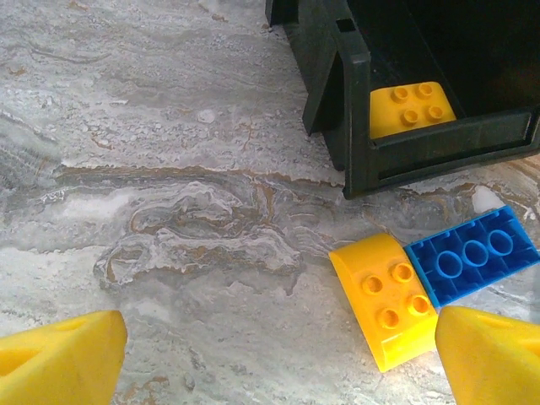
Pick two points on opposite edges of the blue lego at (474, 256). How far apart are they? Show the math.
Actual size ≈ 3.1 cm
Endpoints: (460, 225), (487, 284)
Size in pixels = √((487 - 460)² + (284 - 225)²) = 65 px
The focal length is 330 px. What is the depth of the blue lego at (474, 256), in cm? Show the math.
Distance from the camera = focal length · actual size / size in pixels = 330 · 3.1 / 65 = 15.7 cm
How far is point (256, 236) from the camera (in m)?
0.181
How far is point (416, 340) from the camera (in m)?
0.152
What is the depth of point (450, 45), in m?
0.222
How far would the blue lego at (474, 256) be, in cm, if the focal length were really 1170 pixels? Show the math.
Distance from the camera = focal length · actual size / size in pixels = 1170 · 3.1 / 65 = 55.8 cm
